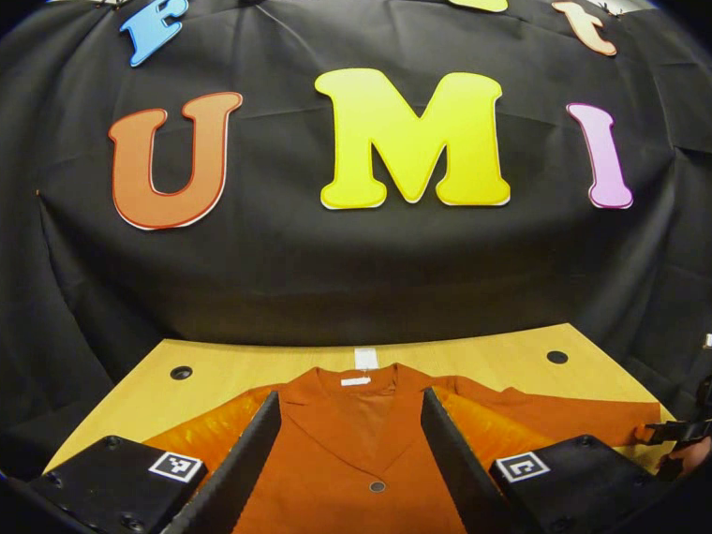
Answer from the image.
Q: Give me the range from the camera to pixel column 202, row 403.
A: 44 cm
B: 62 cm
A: A
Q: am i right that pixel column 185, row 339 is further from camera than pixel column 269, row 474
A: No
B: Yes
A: B
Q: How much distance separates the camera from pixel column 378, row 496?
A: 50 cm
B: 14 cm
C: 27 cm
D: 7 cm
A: C
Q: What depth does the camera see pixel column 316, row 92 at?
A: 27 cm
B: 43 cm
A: B
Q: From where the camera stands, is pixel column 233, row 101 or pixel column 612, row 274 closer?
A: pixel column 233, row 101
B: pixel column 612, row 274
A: A
